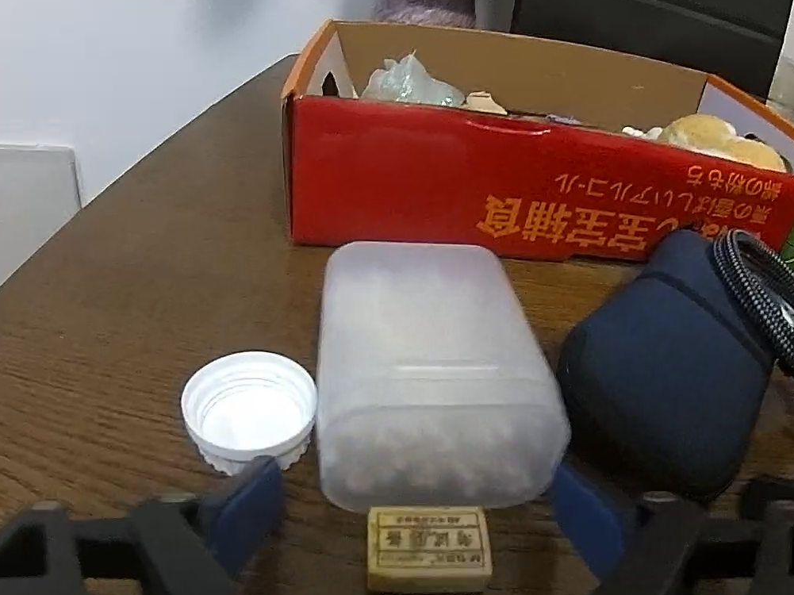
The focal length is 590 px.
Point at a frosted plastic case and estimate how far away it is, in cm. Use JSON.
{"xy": [433, 380], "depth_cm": 15.1}
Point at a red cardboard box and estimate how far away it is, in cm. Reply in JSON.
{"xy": [556, 205], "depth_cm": 25.9}
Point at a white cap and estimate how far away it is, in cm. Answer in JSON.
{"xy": [248, 408], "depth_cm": 16.6}
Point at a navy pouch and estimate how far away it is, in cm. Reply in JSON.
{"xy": [663, 380], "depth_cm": 17.3}
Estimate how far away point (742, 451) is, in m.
0.17
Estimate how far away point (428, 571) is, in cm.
13.7
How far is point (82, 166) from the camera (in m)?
0.74
